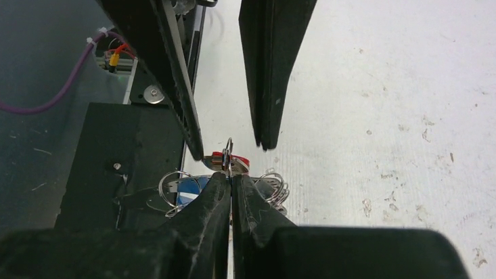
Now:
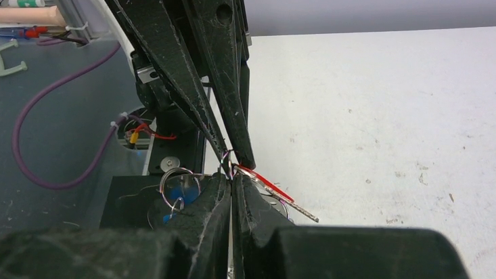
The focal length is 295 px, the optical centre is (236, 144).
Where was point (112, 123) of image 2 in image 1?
[89, 40]
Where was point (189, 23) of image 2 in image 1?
moved
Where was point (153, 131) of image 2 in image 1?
[136, 54]
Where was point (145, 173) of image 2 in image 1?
[126, 101]
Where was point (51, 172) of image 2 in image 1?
[18, 91]
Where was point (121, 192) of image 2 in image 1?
[98, 121]
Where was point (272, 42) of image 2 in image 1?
out of view
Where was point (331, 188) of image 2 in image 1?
[329, 136]
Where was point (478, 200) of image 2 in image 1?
[478, 162]
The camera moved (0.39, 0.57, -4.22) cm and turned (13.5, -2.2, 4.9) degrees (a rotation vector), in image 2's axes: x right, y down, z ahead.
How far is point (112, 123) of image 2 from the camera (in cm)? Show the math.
Same point in image 1: (89, 40)
Lens distortion: small
Without the rotation = (89, 40) rotated by (-13.5, 2.2, -4.9) degrees = (104, 126)
Disparity in x = 104 − 112 = -8 px, too small to triangulate
Depth by eye ≈ 50.0 cm
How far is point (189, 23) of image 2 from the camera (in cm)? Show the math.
Same point in image 1: it moved, so can't triangulate
Depth by eye ≈ 14.3 cm
